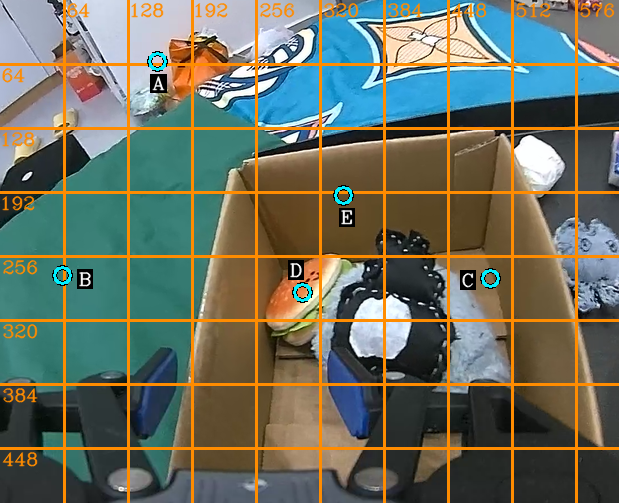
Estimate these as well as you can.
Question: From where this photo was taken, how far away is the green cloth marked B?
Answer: 372 mm

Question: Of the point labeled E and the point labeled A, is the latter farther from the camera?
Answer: yes

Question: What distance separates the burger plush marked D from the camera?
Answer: 231 mm

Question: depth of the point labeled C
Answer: 254 mm

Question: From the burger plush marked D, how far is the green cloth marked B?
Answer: 282 mm

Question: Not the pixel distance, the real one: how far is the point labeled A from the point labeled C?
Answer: 1524 mm

